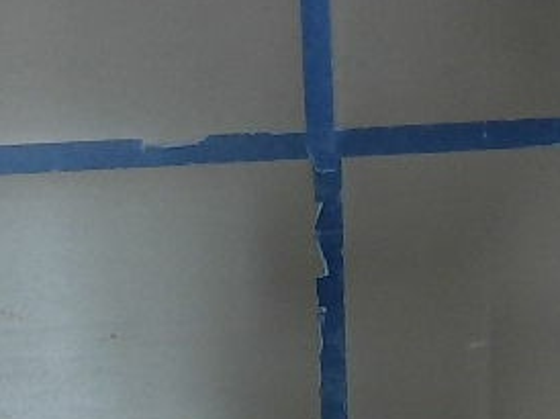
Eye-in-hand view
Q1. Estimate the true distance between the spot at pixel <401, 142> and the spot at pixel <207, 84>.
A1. 7.0 centimeters

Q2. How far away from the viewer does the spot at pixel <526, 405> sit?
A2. 34.5 centimeters

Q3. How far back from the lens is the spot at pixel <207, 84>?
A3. 33.2 centimeters

